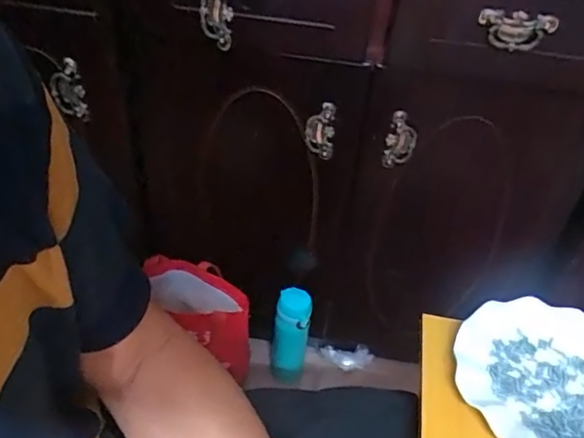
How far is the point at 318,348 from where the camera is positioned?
1108 millimetres

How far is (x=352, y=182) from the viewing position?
0.875 meters

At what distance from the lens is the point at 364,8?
2.230ft

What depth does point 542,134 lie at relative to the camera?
2.386 ft

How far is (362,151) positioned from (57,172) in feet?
1.921

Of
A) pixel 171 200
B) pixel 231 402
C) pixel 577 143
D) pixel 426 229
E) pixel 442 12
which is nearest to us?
pixel 231 402

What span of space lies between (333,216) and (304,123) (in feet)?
0.703

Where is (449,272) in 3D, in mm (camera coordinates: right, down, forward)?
(275, 93, 949)

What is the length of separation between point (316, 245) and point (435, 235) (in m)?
0.216

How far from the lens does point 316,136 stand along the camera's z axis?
0.792 m

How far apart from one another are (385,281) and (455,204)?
0.712 feet

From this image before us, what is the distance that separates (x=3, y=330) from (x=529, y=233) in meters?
0.787

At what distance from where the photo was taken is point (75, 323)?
0.306 metres

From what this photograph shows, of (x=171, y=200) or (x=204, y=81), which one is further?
(x=171, y=200)

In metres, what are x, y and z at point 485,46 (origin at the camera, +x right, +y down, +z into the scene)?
(0.233, -0.207, 0.671)

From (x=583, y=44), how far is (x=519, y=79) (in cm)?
7.7

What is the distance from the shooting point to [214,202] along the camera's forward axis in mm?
1002

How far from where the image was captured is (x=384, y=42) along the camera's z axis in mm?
706

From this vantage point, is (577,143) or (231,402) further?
(577,143)

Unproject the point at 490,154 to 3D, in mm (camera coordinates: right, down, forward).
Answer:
(278, -90, 771)

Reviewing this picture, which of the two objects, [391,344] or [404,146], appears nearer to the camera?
[404,146]

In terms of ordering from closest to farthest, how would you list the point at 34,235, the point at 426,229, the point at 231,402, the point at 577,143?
the point at 34,235
the point at 231,402
the point at 577,143
the point at 426,229

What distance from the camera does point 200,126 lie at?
0.885m
